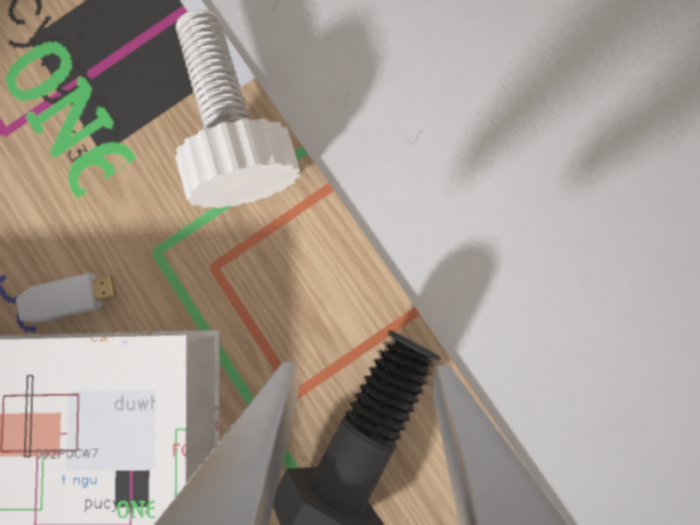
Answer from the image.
Distance of the plug near (65, 298) from the lens? In centimetres, please. Leave out the unit.
Answer:
17.4
What depth would a depth sensor at the camera report for the bolt near (359, 443)? In centimetres, please. Leave out the unit.
Answer:
14.5
How far is the surface at (280, 303) from where the picture was taken? In centimetres, please. Leave out the unit.
Answer:
17.5
